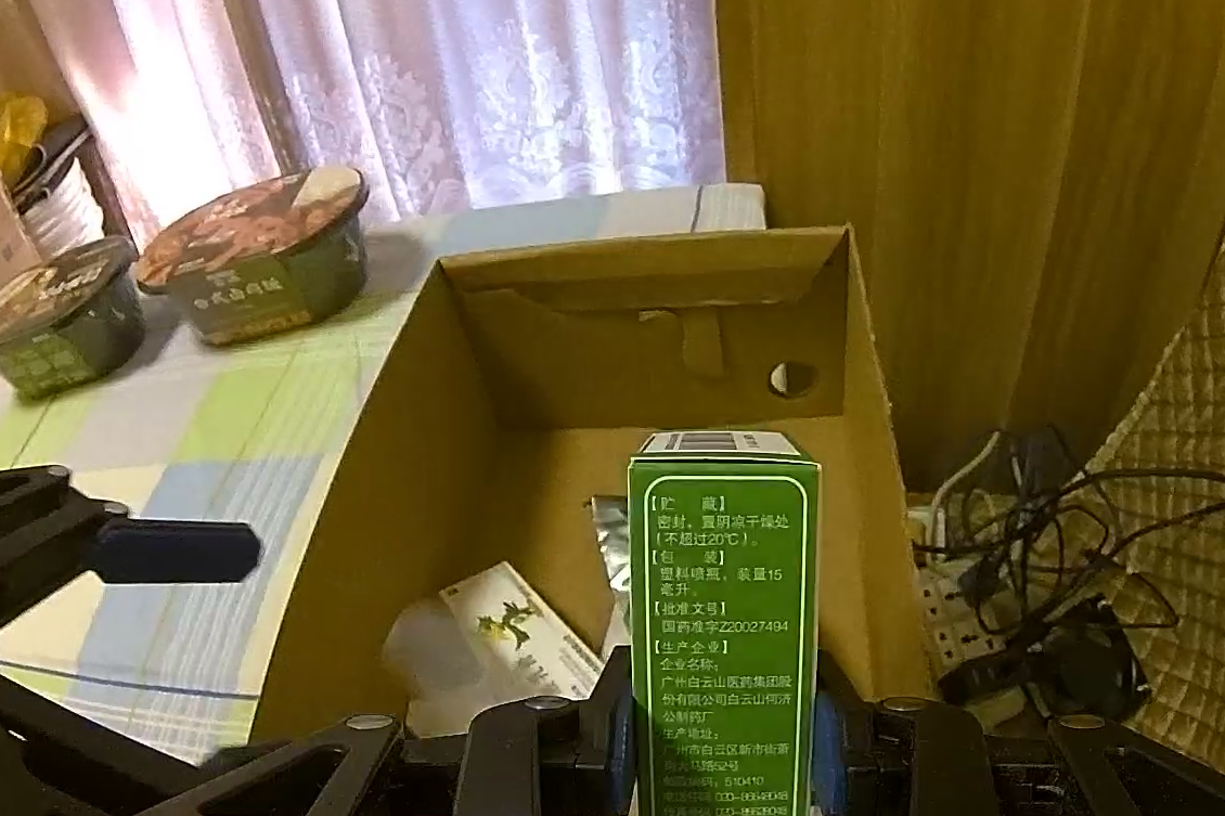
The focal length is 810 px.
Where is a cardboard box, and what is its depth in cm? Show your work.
Pixel: (722, 504)
Edge pixels: (633, 662), (814, 662)
Size in pixels = 814 - 633 = 181 px
True size ≈ 2.6 cm
Depth = focal length * true size / size in pixels = 810 * 2.6 / 181 = 11.6 cm
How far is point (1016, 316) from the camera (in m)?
0.79
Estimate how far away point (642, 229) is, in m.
0.62
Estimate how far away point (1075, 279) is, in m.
0.75
